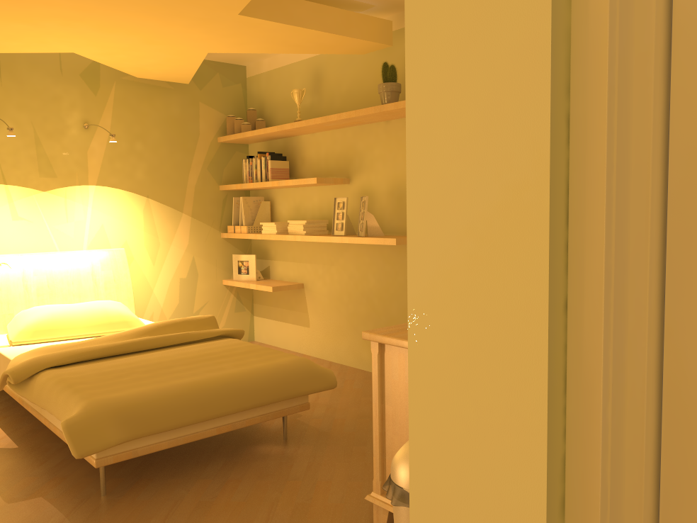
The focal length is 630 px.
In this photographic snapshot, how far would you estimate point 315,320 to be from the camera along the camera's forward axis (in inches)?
193

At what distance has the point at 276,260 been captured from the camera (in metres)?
5.26

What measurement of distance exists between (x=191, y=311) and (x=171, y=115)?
1591mm

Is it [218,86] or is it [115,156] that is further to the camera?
[218,86]

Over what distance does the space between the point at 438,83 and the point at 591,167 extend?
35 cm

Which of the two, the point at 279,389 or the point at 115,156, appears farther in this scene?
the point at 115,156

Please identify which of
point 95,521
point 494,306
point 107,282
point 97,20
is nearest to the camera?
point 494,306

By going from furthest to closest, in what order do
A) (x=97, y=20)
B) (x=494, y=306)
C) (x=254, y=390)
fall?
(x=97, y=20), (x=254, y=390), (x=494, y=306)

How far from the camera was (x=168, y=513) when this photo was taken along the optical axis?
241cm

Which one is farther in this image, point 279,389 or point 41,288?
point 41,288

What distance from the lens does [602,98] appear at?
1.07 m

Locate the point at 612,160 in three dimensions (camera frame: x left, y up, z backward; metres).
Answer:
(-0.45, 0.17, -1.08)

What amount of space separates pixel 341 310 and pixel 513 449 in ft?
11.5

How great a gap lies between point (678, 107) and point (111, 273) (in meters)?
4.21

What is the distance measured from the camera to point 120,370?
291 centimetres

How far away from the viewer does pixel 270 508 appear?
96.0 inches

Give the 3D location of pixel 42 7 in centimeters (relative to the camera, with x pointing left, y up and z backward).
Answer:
(148, 123, -304)

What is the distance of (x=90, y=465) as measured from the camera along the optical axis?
288 cm

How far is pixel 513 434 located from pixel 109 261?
4.03 metres

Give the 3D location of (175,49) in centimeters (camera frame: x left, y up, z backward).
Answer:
(107, 130, -388)

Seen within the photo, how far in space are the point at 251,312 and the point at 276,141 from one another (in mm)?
1525

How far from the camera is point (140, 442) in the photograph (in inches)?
100.0

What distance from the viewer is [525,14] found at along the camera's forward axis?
1.10 m
